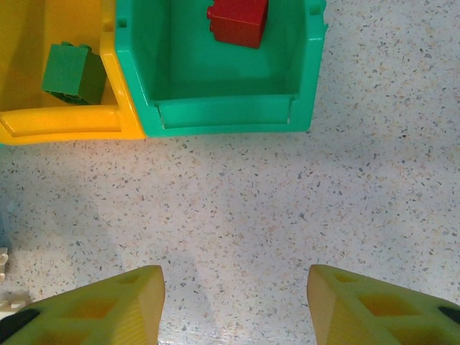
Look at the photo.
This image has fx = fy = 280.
Gripper-to-red lego seen at (x=238, y=21) alignment offset, please. Measure in cm.
=> Just 0.4 cm right and 8.3 cm up.
In the end effector frame, what up/down move lines me up with the yellow container seen at (x=34, y=118) in cm?
=> Roughly 1.9 cm up.
Measure the sideways offset of the green lego seen at (x=74, y=78) from the jaws. Measure in cm.
=> I'd say 12.3 cm left.
Would a 10 cm advance of the TCP along its approach vector fall short of the yellow container seen at (x=34, y=118)? Answer yes or no.
=> Yes
Relative to the TCP, is the yellow container seen at (x=34, y=118) off to the right? Answer yes or no.
=> No
Vertical offset of the green lego seen at (x=74, y=78) w.r.t. gripper axis, gripper frame. Measure in cm.
=> Roughly 4.4 cm up.
